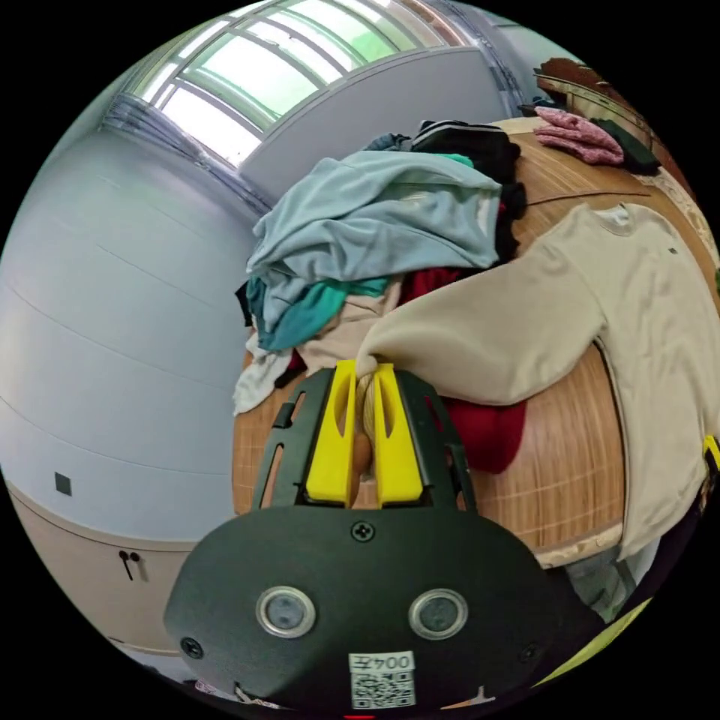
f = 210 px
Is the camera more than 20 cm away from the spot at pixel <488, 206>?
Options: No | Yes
Yes
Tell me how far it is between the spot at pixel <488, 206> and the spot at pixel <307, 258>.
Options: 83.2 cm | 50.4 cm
50.4 cm
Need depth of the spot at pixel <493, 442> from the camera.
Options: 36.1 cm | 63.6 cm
36.1 cm
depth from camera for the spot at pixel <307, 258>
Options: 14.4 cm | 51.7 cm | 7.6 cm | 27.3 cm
51.7 cm
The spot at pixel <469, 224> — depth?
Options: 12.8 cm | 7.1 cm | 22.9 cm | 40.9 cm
40.9 cm
